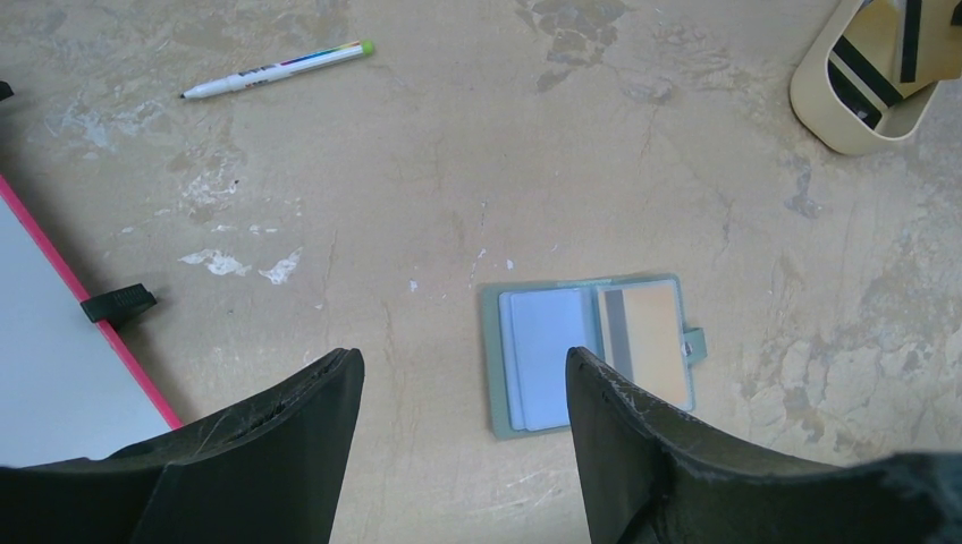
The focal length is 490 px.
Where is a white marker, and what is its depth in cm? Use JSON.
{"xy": [271, 73], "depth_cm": 33.1}
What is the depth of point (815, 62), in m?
0.41
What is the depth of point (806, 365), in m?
0.40
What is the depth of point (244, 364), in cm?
30.9
